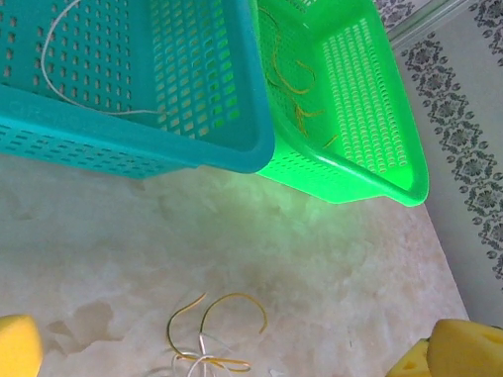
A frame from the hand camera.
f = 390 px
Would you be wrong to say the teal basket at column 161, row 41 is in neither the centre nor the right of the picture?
No.
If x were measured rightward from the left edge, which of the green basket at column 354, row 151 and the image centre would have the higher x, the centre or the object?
The object.
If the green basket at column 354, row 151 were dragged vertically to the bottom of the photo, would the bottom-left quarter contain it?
No.
